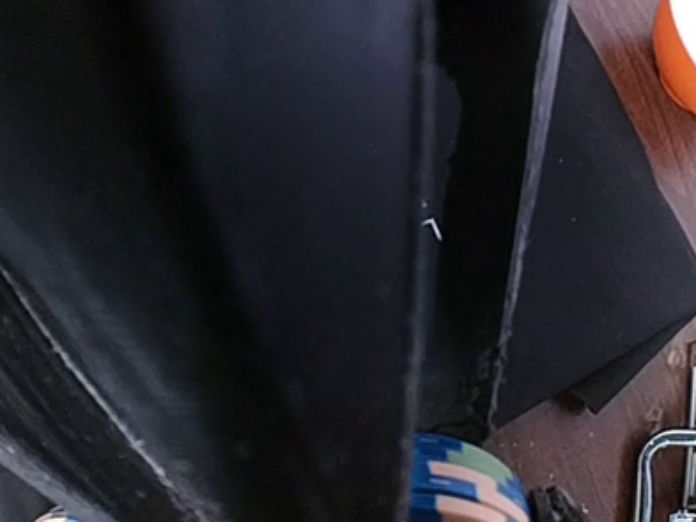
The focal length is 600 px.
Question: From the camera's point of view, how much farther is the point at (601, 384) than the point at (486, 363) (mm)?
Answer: around 178 mm

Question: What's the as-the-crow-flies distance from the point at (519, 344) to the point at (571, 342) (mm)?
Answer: around 27 mm

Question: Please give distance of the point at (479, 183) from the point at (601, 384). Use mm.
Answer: around 224 mm

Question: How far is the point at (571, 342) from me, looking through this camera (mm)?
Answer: around 265 mm

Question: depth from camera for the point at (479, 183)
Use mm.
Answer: around 84 mm

